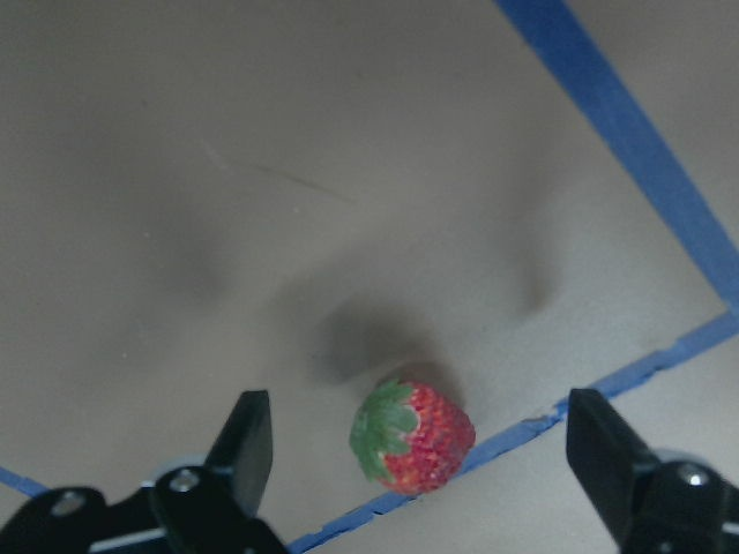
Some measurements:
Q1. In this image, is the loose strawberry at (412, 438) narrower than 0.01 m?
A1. no

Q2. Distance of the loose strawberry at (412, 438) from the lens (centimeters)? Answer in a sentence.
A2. From the viewpoint of this photo, the loose strawberry at (412, 438) is 14.6 cm away.

